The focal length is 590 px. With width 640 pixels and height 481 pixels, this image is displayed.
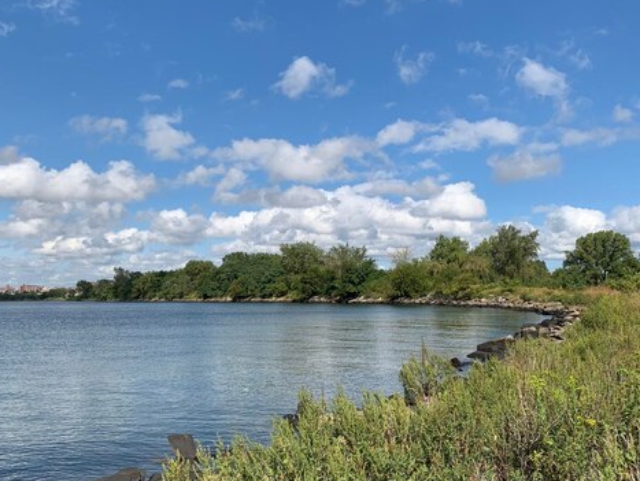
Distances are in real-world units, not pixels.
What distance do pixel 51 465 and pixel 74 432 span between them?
347 cm

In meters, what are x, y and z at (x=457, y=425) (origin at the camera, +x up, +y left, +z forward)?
(-2.60, -1.92, 8.20)

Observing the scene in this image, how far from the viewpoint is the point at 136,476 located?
13.9 meters

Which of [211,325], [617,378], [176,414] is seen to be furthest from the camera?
[211,325]

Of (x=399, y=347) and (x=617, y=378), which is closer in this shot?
(x=617, y=378)

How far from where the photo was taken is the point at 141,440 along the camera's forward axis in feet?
60.5

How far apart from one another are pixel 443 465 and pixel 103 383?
2584 cm

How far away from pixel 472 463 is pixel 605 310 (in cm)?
2153

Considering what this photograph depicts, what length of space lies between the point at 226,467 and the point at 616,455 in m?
4.58

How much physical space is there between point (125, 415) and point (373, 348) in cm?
2260

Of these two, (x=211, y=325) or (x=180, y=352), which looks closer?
(x=180, y=352)

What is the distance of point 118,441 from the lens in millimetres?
18281

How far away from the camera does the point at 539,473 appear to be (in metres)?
6.82

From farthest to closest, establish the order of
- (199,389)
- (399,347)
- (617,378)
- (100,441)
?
(399,347), (199,389), (100,441), (617,378)

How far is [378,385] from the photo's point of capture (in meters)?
25.8

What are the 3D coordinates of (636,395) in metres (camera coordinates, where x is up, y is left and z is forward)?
(-2.11, -4.30, 7.95)

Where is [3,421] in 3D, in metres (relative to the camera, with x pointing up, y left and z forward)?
(-6.63, 11.58, 21.54)

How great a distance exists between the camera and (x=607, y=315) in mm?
24140

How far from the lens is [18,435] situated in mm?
19473

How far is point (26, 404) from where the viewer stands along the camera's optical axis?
24.4 metres

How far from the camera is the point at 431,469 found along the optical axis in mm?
7185

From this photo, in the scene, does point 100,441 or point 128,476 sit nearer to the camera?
point 128,476

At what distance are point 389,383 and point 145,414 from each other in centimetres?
1069
